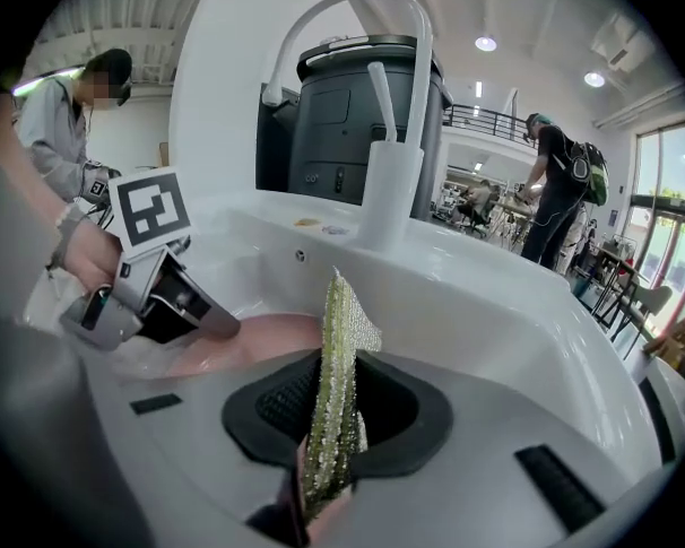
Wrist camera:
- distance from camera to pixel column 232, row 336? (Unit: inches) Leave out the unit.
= 7
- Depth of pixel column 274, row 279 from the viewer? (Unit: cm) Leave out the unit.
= 28
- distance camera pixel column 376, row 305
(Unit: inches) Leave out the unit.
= 7
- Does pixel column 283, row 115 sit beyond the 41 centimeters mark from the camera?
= Yes.
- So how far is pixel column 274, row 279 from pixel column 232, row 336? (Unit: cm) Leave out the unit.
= 12
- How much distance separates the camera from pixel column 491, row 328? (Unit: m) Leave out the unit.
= 0.12
